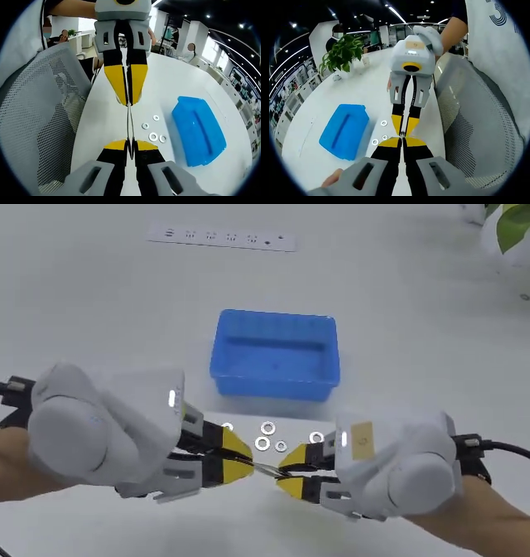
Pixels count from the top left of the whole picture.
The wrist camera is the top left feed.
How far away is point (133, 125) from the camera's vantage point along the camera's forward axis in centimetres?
18.2

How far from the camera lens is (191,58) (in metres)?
1.65

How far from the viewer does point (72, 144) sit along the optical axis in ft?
0.54

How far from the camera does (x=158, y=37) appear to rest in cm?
311.8

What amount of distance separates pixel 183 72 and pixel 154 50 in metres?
1.94

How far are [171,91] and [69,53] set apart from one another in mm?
346

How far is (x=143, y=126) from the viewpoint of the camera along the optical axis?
0.18 meters

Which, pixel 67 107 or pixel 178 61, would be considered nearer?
pixel 67 107

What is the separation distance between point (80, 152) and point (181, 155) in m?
0.20

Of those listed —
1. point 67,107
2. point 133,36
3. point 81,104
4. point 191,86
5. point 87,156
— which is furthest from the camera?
point 191,86

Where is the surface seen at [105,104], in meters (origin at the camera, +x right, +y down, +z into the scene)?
(-0.062, 0.015, 0.212)

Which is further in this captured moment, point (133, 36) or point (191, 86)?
point (191, 86)

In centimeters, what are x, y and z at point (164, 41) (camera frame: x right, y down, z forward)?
(86.6, -147.4, 187.0)

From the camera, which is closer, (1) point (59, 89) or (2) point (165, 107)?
(1) point (59, 89)

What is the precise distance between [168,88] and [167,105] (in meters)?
0.09

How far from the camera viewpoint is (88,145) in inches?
5.24

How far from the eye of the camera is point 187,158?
12.6cm

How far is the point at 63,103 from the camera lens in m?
0.18

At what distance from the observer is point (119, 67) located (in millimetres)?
94

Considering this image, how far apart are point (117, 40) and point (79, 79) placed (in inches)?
6.93

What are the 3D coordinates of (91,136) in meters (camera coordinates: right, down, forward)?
(-0.076, 0.073, 0.149)

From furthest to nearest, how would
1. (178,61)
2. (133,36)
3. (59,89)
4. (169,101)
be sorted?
(178,61), (169,101), (59,89), (133,36)

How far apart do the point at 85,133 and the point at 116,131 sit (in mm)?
65
